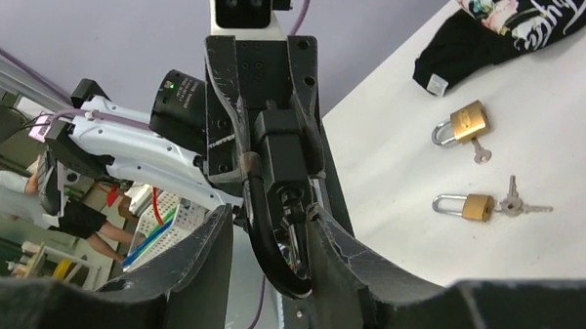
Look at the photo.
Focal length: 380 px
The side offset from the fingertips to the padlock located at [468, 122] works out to 24.8 cm to the right.
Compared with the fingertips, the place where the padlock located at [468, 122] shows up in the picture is higher.
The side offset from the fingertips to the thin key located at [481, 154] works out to 25.5 cm to the right.
